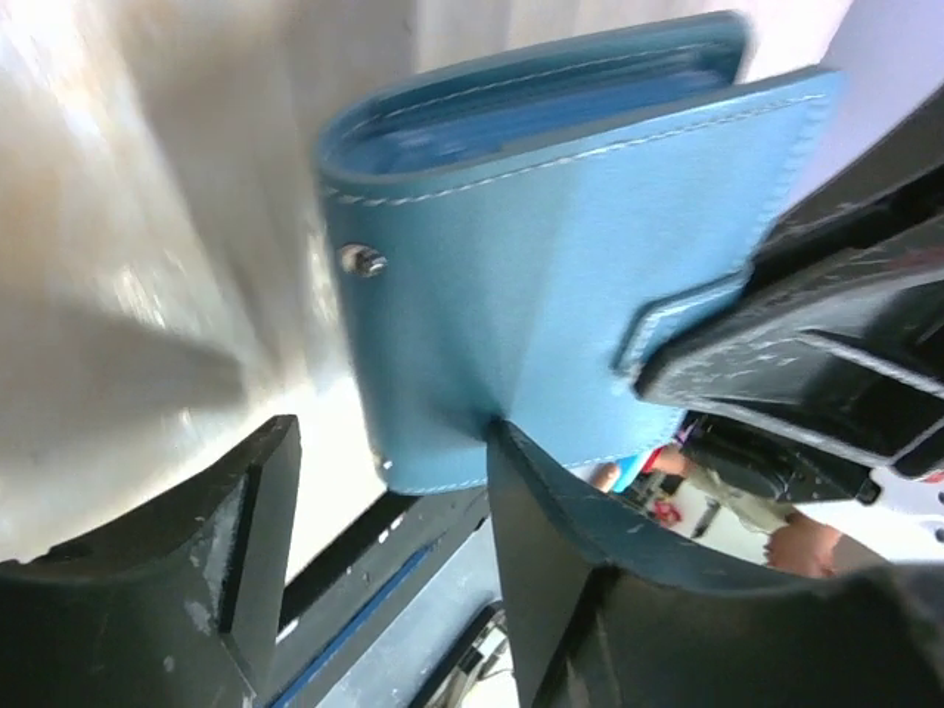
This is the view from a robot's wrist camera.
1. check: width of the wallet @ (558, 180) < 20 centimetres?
Yes.
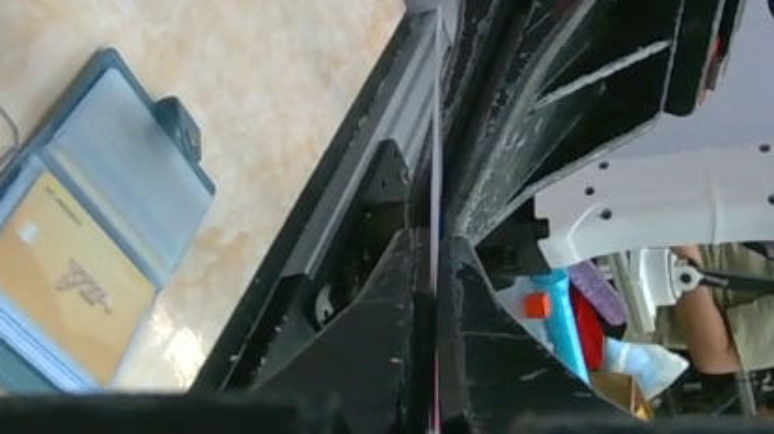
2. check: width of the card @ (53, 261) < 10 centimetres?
Yes.
